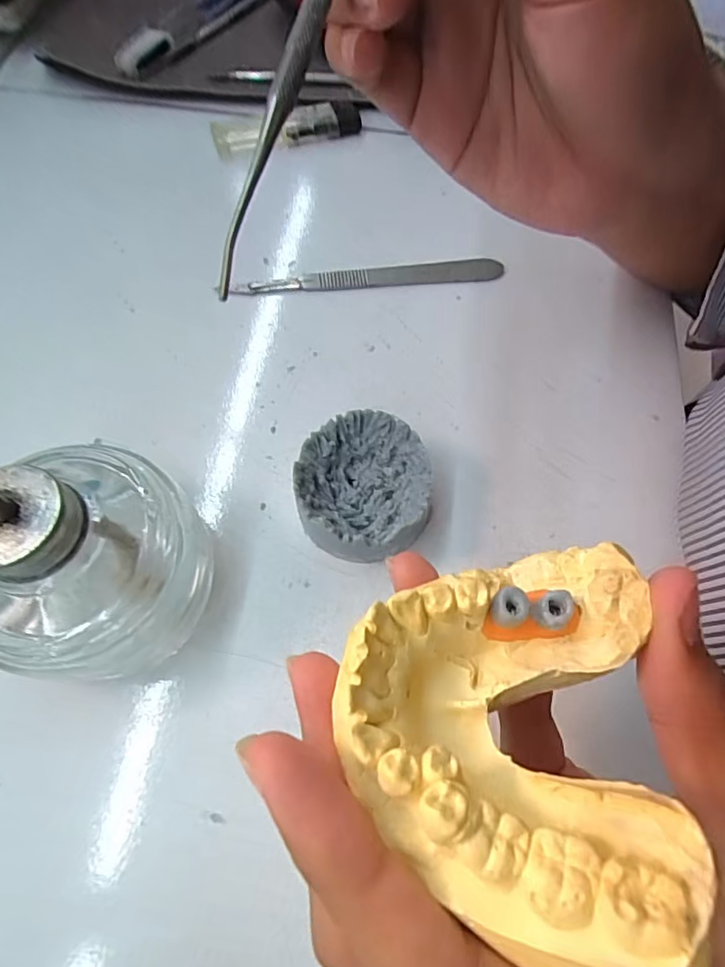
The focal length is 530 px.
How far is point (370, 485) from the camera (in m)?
0.187
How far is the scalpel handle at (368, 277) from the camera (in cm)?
25.9
